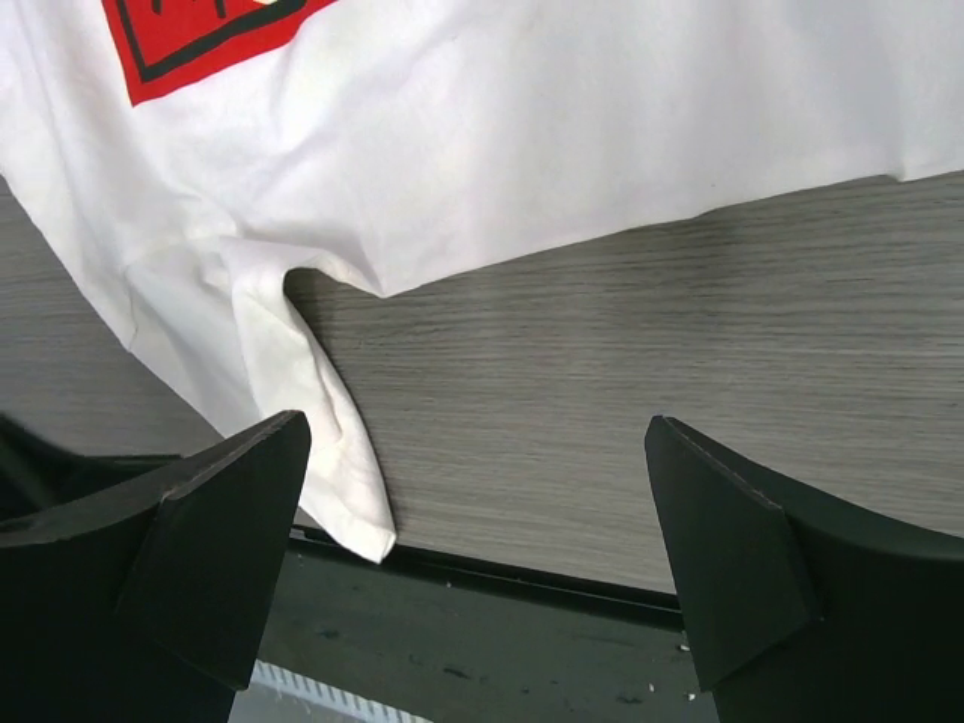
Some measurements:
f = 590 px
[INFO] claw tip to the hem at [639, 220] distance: 115 millimetres
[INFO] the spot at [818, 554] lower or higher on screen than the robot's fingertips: lower
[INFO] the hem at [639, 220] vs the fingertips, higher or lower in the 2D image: higher
